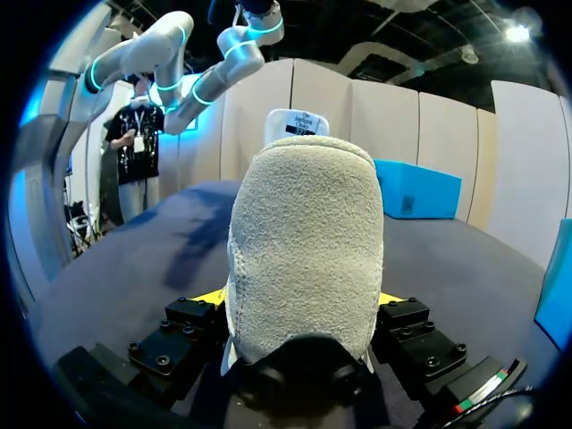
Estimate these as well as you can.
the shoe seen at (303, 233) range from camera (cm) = 6.8
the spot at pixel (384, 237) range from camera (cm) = 31.7
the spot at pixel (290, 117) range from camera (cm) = 17.7
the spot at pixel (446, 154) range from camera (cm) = 146.5
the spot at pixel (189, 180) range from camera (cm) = 175.6
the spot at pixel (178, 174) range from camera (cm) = 169.2
